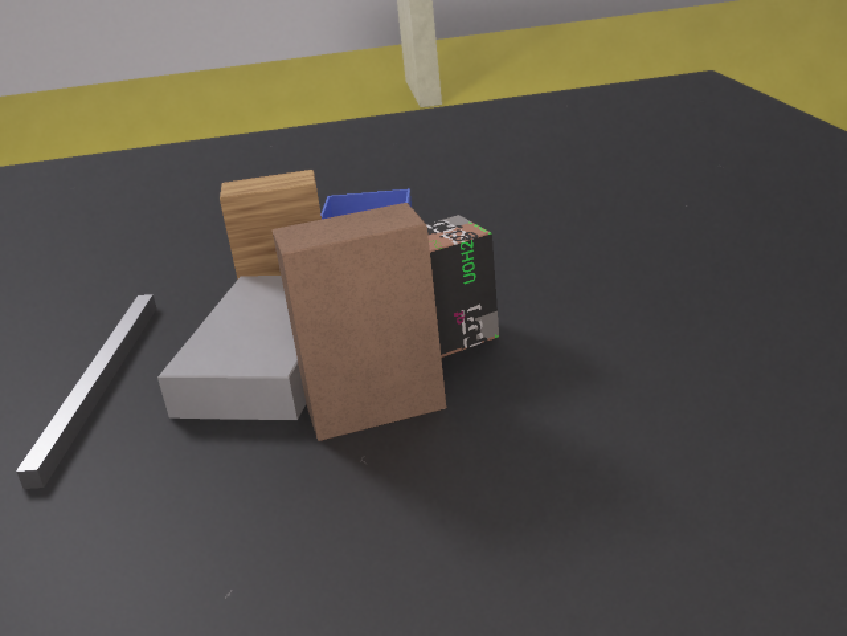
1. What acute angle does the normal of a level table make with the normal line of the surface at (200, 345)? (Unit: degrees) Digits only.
0
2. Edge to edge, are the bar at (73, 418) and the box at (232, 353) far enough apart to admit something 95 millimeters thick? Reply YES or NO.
NO
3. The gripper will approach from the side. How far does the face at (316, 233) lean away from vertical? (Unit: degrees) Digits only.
90
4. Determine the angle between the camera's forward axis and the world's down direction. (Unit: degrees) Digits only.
62
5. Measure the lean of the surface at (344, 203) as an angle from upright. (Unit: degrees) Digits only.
1
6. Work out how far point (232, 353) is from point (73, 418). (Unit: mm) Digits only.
96
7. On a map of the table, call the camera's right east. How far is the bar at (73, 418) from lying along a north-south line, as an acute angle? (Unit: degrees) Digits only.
4
